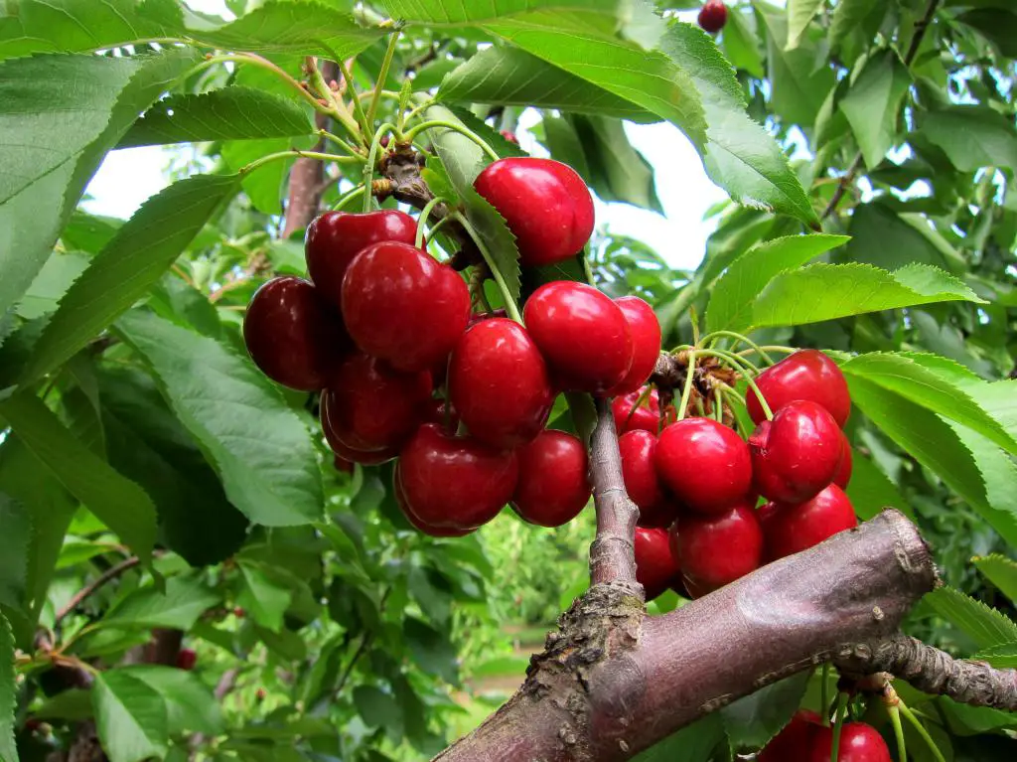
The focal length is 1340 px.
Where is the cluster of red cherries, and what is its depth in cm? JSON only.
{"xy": [735, 477], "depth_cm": 29.2}
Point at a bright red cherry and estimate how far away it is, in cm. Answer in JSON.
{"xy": [500, 383], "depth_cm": 26.0}
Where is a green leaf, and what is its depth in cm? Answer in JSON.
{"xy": [851, 293], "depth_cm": 31.5}
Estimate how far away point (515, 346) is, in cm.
26.4
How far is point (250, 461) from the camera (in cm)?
35.7
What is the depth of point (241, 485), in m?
0.349
